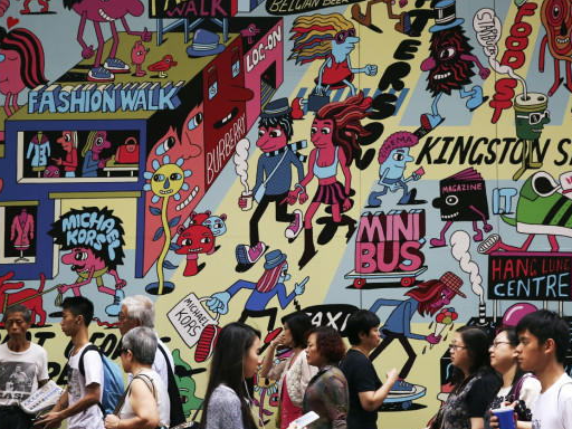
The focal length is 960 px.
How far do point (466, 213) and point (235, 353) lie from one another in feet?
16.1

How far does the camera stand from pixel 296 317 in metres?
7.41

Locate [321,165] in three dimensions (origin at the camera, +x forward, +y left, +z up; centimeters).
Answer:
(953, -35, 48)

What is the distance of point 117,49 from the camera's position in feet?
31.8

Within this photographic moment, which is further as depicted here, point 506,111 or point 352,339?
point 506,111

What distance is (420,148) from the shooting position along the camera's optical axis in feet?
31.1

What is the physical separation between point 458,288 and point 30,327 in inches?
165

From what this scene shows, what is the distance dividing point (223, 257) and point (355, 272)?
1301 mm

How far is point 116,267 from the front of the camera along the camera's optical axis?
9.51 meters

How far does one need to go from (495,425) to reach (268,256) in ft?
16.6

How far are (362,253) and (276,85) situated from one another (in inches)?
73.9

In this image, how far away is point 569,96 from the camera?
949 cm

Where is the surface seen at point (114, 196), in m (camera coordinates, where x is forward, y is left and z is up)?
(9.56, 1.70, 0.18)

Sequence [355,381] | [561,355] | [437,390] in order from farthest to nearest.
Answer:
[437,390]
[355,381]
[561,355]

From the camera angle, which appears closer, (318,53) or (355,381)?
(355,381)

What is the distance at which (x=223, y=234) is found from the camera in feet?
31.2

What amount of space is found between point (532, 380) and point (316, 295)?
4.12 meters

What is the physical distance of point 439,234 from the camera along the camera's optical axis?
9388 mm

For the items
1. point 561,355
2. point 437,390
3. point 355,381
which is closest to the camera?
point 561,355

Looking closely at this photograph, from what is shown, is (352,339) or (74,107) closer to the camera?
(352,339)

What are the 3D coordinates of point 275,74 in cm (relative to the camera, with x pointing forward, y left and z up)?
(961, 11, 140)

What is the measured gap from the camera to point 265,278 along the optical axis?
943 centimetres

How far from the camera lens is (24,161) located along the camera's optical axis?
9.63 meters
